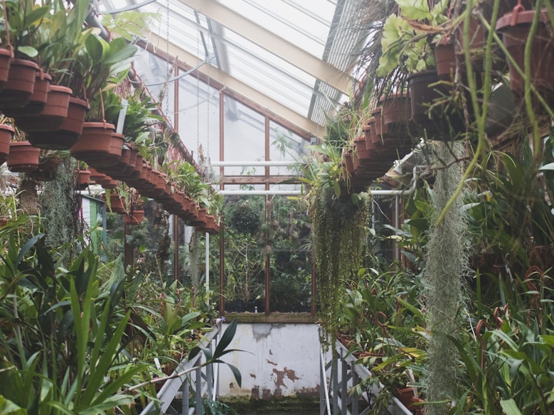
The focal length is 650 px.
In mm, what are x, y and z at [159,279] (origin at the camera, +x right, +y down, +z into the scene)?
(-1184, 728, 6524)

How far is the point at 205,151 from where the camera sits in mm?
9645

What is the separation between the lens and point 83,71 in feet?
7.61

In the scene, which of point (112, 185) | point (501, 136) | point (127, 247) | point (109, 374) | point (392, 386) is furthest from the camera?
point (127, 247)

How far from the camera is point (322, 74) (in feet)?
23.2

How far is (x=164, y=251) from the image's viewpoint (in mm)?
6813

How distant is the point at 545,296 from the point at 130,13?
304 cm

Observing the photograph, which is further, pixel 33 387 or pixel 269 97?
pixel 269 97

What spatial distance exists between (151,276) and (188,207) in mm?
1634

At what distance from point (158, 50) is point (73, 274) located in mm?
7308

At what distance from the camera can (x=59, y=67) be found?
2.18 m

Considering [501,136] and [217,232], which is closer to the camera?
[501,136]

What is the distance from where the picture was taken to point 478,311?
7.87 feet

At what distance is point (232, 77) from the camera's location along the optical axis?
31.2 feet

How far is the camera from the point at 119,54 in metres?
2.35

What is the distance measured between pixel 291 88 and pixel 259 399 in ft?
13.5

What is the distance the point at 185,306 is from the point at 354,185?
1954 mm

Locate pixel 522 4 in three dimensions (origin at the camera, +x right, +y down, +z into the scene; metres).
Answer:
(0.48, -0.40, 1.28)

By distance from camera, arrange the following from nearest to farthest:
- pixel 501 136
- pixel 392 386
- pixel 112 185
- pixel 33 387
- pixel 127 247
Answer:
pixel 501 136 → pixel 33 387 → pixel 392 386 → pixel 112 185 → pixel 127 247

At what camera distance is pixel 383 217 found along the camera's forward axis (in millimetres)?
8738

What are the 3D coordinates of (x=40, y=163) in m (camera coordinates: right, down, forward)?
(-1.16, -0.22, 3.18)

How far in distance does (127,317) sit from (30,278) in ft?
1.76

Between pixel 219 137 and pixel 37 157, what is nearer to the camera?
pixel 37 157
